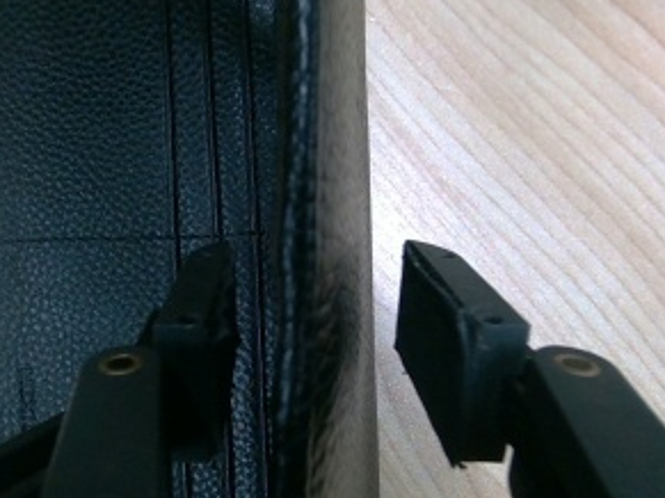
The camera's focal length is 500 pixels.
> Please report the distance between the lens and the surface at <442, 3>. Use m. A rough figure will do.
0.14 m.
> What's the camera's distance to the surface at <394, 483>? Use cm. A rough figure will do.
14 cm.
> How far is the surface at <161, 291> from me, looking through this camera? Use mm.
117 mm.
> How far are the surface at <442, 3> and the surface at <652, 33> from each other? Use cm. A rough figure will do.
6 cm.
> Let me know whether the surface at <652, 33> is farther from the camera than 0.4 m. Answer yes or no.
No.
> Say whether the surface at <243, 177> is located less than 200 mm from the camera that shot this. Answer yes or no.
Yes.
